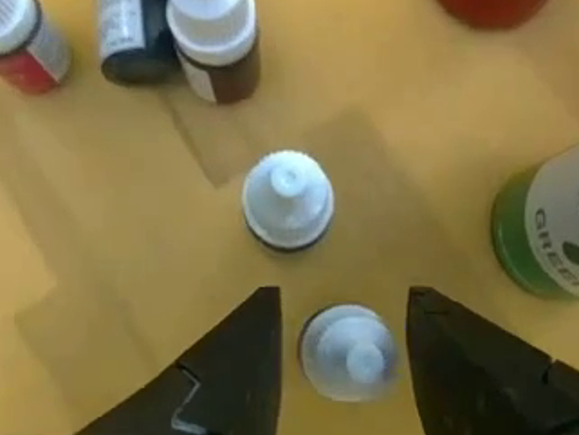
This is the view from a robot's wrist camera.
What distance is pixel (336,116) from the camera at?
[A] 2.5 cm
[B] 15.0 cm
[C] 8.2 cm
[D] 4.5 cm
B
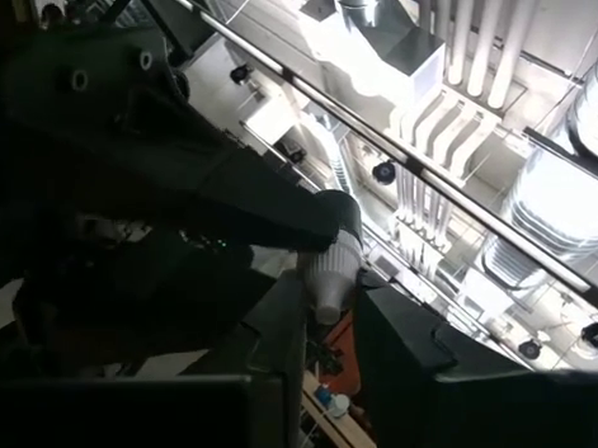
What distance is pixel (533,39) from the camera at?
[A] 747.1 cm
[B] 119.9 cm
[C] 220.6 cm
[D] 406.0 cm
C
